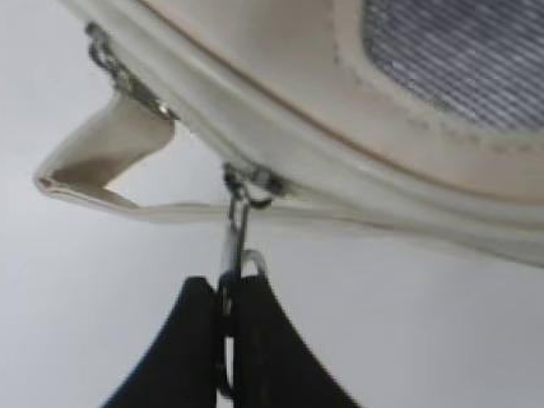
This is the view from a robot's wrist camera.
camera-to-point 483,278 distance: 8.3 in.
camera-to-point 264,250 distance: 9.1 in.
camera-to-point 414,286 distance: 8.5 in.
